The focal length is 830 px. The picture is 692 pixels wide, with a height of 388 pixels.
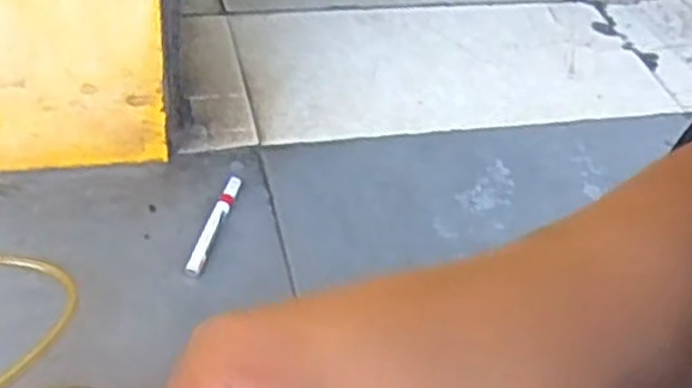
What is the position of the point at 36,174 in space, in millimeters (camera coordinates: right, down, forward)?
(-352, -22, 944)

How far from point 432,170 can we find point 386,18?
0.333 meters

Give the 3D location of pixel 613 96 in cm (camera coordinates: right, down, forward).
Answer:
(36.1, -13.2, 113.0)

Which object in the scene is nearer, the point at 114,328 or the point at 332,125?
the point at 114,328

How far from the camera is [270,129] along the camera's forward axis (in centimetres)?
103.8

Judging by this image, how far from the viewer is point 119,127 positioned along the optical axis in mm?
936

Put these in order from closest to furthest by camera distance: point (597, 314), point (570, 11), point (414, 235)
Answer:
1. point (597, 314)
2. point (414, 235)
3. point (570, 11)

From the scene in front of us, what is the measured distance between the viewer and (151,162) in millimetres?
972

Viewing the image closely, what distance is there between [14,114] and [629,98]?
2.543 feet

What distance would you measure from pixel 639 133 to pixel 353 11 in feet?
1.491

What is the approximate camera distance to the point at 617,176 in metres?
1.041

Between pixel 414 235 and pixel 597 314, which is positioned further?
pixel 414 235

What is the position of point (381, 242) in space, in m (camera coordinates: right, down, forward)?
(0.040, 0.054, 0.926)

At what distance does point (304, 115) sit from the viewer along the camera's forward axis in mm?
1056

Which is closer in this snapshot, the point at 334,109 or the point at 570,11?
the point at 334,109

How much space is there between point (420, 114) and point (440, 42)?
16.2 cm

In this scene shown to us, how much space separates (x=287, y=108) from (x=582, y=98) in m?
0.396

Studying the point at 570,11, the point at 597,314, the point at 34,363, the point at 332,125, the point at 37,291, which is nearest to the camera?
the point at 597,314

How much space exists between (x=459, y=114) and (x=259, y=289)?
385mm

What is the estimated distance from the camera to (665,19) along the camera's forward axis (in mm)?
1308

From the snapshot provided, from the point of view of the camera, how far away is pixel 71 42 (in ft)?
2.795

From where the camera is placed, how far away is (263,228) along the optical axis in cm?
91.7

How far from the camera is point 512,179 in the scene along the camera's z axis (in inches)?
39.51
